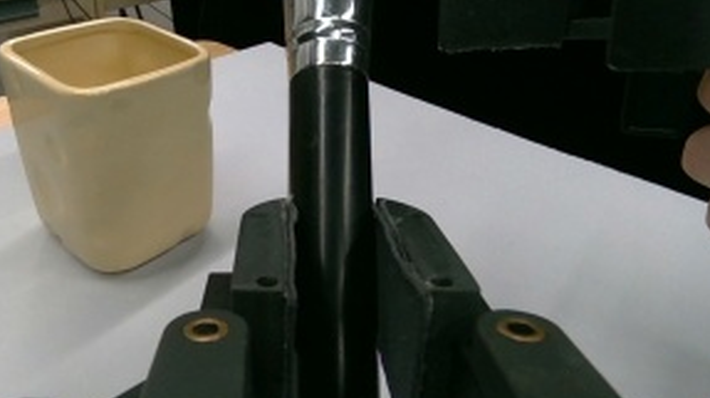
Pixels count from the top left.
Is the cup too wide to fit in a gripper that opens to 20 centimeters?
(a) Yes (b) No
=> (b) No
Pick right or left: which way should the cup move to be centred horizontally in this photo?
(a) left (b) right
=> (b) right
